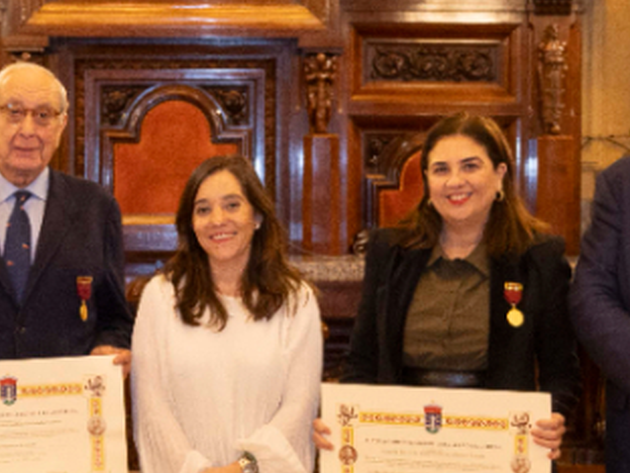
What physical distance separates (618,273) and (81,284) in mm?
1065

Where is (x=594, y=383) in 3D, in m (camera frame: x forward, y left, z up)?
(5.81, -0.96, -0.50)

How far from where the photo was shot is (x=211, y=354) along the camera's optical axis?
3.13 meters

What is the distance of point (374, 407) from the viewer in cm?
308

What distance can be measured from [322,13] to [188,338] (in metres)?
4.33

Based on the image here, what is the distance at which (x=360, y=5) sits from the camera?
756cm

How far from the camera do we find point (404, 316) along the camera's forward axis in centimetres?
319

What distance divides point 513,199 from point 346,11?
4.47 meters

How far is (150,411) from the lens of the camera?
318 cm

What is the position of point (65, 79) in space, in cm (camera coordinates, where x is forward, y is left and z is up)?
(746, 111, 69)

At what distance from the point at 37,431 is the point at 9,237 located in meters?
0.42

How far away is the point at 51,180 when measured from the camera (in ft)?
11.2

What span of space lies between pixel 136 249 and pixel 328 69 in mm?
1148

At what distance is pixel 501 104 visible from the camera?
762cm

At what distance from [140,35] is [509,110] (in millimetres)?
1681

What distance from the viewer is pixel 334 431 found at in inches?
122

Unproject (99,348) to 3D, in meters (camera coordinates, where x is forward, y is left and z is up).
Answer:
(3.41, 0.44, -0.23)

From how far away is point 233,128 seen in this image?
24.7 ft
